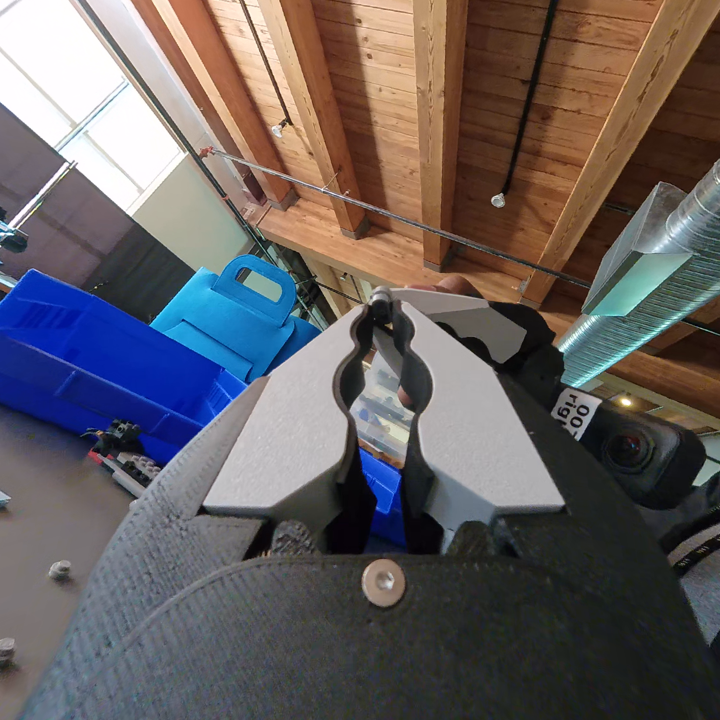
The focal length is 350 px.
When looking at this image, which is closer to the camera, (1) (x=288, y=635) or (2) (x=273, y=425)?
(1) (x=288, y=635)

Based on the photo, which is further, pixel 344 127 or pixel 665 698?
pixel 344 127

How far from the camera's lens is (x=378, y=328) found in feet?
0.50

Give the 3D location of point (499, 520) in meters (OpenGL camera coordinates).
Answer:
(0.025, -0.028, -0.063)

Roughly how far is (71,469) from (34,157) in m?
4.16

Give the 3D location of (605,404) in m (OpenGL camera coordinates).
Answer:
(0.148, -0.025, -0.203)

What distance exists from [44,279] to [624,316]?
2811mm

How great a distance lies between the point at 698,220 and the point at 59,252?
15.954 ft

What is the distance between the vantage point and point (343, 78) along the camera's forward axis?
2.93 m

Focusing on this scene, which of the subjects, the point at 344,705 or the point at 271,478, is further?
the point at 271,478

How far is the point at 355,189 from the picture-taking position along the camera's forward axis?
4.12 m

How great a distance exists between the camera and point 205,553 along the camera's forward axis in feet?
0.20

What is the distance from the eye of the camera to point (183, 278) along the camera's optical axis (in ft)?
15.58

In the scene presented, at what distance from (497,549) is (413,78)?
11.068 ft

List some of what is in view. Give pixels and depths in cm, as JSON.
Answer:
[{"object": "light blue felt bag", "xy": [235, 325], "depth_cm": 69.7}]

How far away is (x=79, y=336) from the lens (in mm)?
531

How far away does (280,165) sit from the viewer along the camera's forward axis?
4.63 metres

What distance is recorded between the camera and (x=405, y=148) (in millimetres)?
3219
